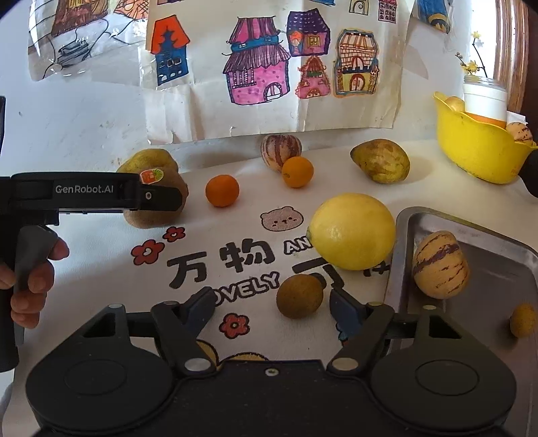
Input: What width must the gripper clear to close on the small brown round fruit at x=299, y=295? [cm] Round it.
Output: Close to 3 cm.
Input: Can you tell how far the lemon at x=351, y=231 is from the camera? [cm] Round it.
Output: The camera is 16 cm from the lemon at x=351, y=231.
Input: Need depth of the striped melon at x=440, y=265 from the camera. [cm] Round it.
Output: 13 cm, roughly.
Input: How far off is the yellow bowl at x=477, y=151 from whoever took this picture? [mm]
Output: It's about 260 mm away.
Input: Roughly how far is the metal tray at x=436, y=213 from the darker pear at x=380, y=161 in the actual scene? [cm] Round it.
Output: Roughly 8 cm in a straight line.
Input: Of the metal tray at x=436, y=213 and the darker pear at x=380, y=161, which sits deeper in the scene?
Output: The darker pear, by depth.
